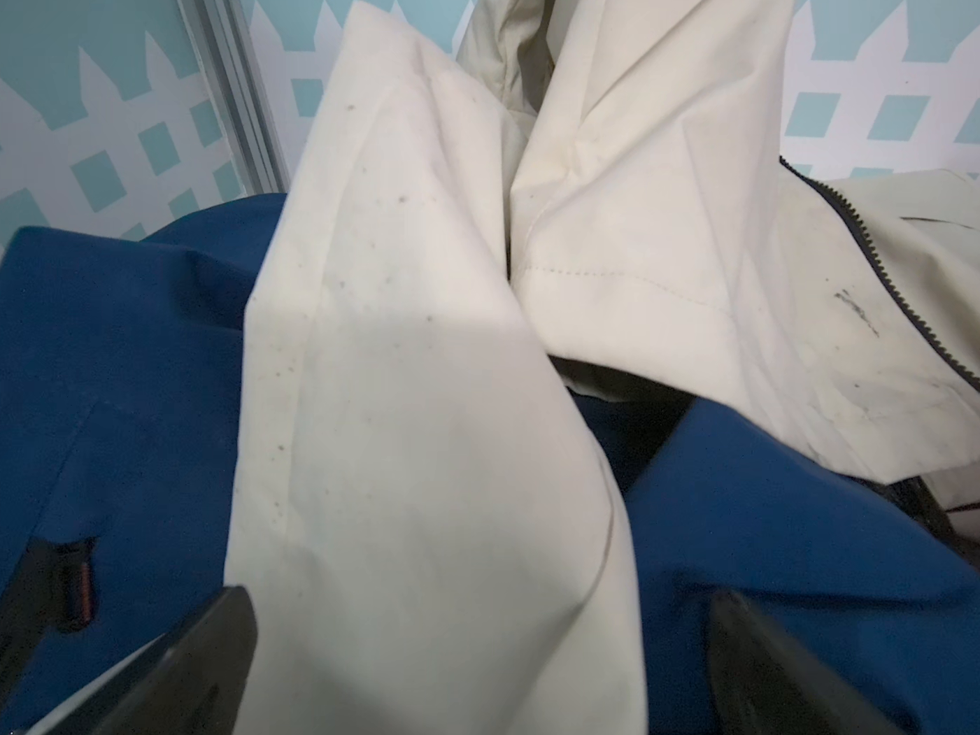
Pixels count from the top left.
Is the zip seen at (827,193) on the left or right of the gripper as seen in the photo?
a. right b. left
a
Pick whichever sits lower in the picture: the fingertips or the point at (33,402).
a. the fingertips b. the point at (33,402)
a
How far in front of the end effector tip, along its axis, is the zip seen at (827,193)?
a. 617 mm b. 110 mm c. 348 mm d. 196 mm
d
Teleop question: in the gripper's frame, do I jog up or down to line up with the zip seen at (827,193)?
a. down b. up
b
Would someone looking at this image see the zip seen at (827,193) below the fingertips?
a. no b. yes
a
